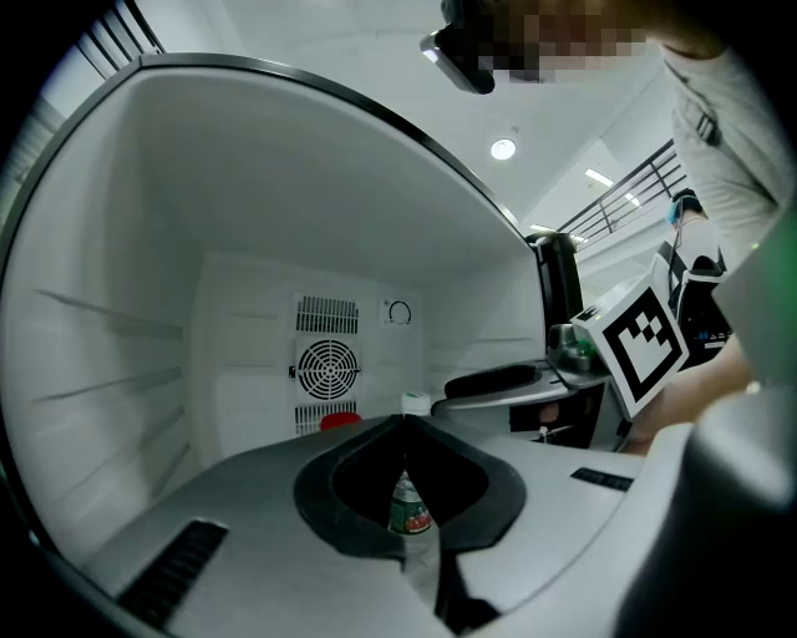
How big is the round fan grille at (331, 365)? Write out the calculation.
Physical size ≈ 7.9 cm
Edge pixels: (306, 391), (349, 348)
Apparent size = sqrt((349 - 306)^2 + (391 - 348)^2) = 61 px
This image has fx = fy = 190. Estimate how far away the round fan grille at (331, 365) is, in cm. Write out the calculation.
Depth = focal length * physical size / apparent size = 190 * 7.9 / 61 = 24.6 cm
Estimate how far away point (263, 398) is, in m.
0.186
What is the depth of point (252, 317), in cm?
18.8
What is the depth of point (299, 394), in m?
0.210
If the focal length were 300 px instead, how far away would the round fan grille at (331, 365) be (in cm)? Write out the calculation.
Depth = focal length * physical size / apparent size = 300 * 7.9 / 61 = 38.9 cm
